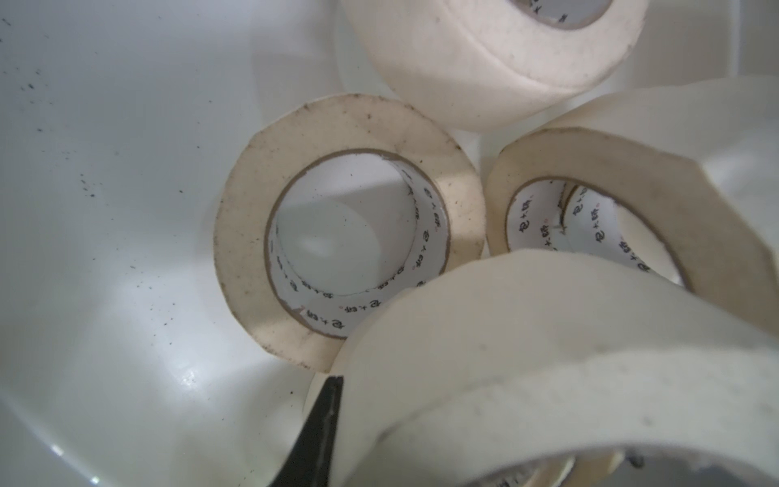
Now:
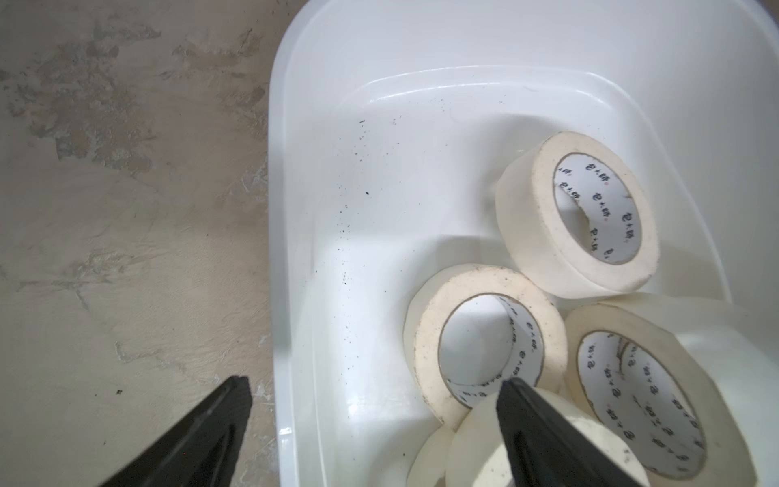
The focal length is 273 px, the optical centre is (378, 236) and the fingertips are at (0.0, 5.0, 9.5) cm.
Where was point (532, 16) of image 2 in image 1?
out of view
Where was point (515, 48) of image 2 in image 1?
out of view
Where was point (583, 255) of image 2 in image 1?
[502, 12]
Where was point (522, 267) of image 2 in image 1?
[393, 81]
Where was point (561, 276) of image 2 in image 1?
[459, 74]
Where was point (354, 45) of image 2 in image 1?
out of view
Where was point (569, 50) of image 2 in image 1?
out of view
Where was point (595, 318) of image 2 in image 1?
[536, 159]
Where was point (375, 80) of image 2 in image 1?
out of view
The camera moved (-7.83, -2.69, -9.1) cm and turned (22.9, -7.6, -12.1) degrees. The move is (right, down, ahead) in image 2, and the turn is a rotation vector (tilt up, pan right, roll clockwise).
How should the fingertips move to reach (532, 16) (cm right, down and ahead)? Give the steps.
Match in image 1: out of view, so can't triangulate
Estimated depth ≈ 18.1 cm
Right of the camera ≈ 10.3 cm
Down from the camera ≈ -13.7 cm
Offset = (right, down, depth) − fingertips = (10.3, -13.7, 18.1) − (0.0, 5.0, 9.5) = (10.3, -18.7, 8.6) cm
Between the fingers? no
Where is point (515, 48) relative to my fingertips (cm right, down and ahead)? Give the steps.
Match in image 1: out of view, so can't triangulate
Estimated depth ≈ 20.8 cm
Right of the camera ≈ 10.5 cm
Down from the camera ≈ -13.5 cm
Offset = (right, down, depth) − fingertips = (10.5, -13.5, 20.8) − (0.0, 5.0, 9.5) = (10.5, -18.5, 11.3) cm
Between the fingers? no
